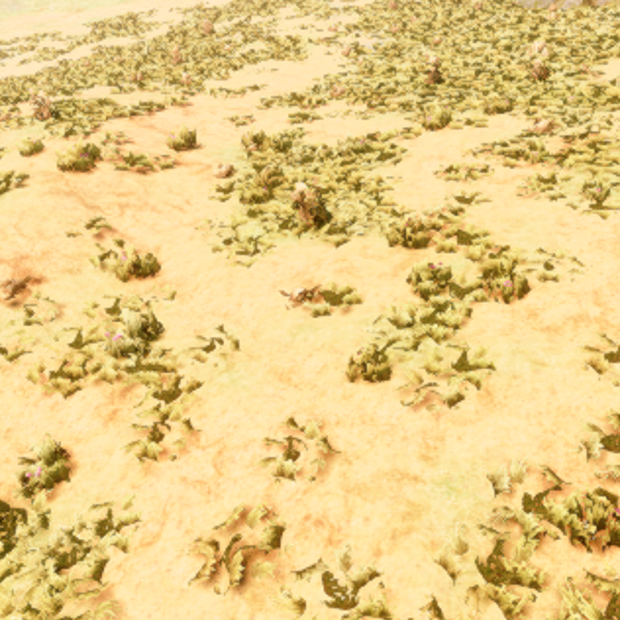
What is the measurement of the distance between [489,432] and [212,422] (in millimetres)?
2960

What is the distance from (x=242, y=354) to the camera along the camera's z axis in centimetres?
794

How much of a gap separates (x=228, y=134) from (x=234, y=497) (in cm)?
1107

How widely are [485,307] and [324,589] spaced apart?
406 cm

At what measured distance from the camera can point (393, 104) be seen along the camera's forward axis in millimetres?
15449

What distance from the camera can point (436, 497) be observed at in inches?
225

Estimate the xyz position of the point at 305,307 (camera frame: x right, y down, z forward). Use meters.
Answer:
(-0.06, -0.05, 8.56)

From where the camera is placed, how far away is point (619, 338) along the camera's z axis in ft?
22.4

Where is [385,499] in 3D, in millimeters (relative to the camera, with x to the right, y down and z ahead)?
(695, 1720, 5793)

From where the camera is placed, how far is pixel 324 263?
9431 millimetres

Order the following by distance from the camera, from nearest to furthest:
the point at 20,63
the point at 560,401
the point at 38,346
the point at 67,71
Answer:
1. the point at 560,401
2. the point at 38,346
3. the point at 67,71
4. the point at 20,63

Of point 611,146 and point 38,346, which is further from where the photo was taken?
point 611,146

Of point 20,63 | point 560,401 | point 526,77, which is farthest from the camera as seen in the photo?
point 20,63

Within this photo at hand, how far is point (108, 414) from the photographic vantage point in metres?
7.43

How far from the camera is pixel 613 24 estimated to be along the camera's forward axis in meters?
17.9

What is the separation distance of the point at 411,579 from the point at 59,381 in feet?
16.2

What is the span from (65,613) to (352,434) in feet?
9.87

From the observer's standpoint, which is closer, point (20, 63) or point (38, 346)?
point (38, 346)

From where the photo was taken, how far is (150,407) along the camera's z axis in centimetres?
742

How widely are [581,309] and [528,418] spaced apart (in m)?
1.89

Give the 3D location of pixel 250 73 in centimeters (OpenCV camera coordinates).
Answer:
(-195, -777, 2032)

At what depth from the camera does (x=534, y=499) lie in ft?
17.7

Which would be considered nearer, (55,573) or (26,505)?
(55,573)
